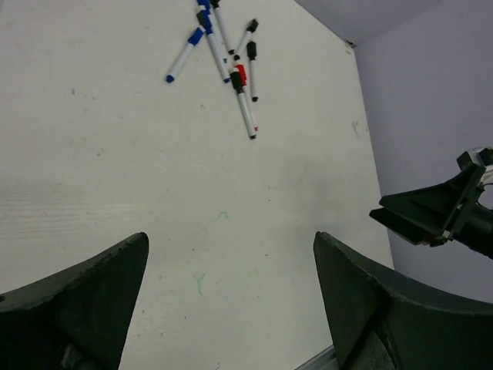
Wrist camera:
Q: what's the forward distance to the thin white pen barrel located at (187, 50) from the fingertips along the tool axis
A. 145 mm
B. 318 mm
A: B
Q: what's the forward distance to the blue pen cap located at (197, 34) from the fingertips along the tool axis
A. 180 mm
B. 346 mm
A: B
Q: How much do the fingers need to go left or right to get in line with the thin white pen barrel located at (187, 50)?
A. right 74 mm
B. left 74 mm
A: B
